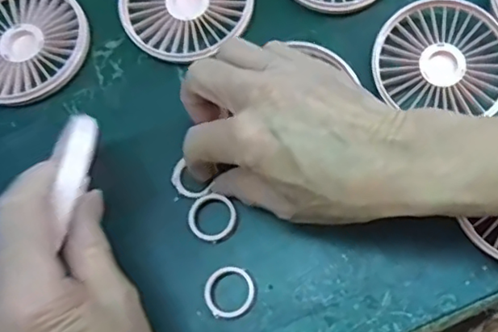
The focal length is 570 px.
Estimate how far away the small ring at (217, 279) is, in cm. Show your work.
Edge pixels: (229, 266), (229, 319)
Actual size ≈ 3.0 cm
Apparent size = 319 − 266 = 53 px
Distance = focal length × actual size ÷ apparent size = 570 × 3.0 ÷ 53 = 32.3 cm
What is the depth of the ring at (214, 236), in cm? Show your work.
Edge pixels: (213, 193), (213, 243)
Actual size ≈ 3.0 cm
Apparent size = 243 − 193 = 50 px
Distance = focal length × actual size ÷ apparent size = 570 × 3.0 ÷ 50 = 34.2 cm
